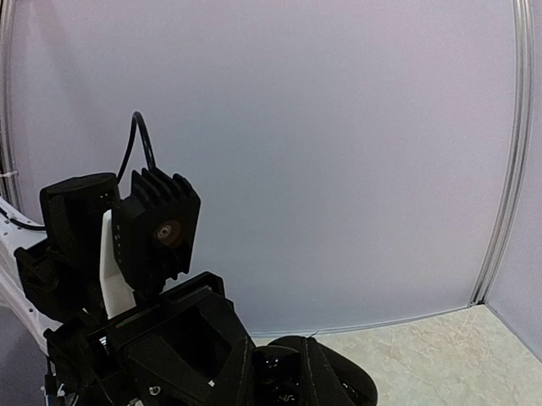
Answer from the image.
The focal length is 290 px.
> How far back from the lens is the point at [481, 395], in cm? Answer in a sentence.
From the lens, the point at [481, 395] is about 30.1 centimeters away.
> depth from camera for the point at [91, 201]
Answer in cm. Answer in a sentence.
By my estimate, the point at [91, 201] is 17.5 centimeters from the camera.
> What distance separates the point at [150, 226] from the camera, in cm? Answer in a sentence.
In this image, the depth of the point at [150, 226] is roughly 10.7 centimeters.
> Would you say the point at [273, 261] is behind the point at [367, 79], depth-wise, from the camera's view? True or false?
True
